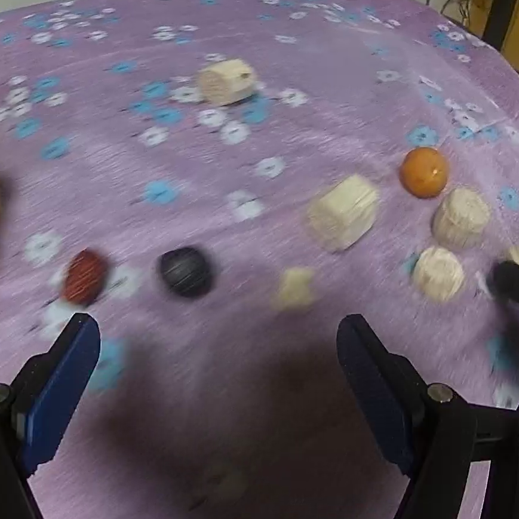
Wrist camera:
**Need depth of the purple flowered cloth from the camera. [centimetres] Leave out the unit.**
11.8

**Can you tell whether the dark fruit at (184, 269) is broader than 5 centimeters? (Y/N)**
N

